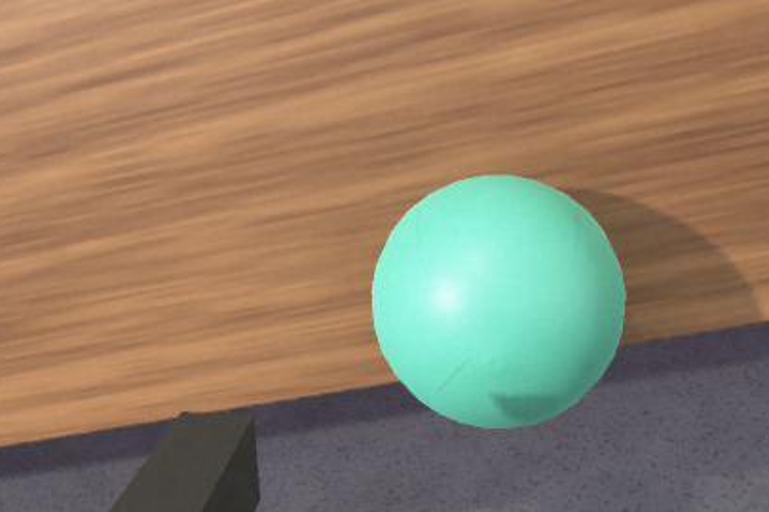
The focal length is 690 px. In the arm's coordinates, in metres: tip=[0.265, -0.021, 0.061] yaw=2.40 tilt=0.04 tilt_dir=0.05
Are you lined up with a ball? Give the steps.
Ball: at (498, 302)
Going straight down, the gripper lands at: (515, 335)
Error right in the picture: about -0.004 m
Error up in the picture: about 0.007 m
Picture right, in the arm's axes = (cos(yaw), sin(yaw)) = (cos(2.40), sin(2.40)) = (-0.737, 0.675)
Picture up, in the arm's axes = (-sin(yaw), cos(yaw)) = (-0.675, -0.737)
Move = error right * picture right + error up * picture up = -0.004 * (-0.737, 0.675) + 0.007 * (-0.675, -0.737) = (-0.002, -0.008) m
New position = tip + move = (0.265, -0.021) + (-0.002, -0.008) = (0.263, -0.029) m
Length of the move = sqrt((-0.002)^2 + (-0.008)^2) = 0.008 m
Lined up (within 0.02 m)? 0.008 < 0.02, so yes
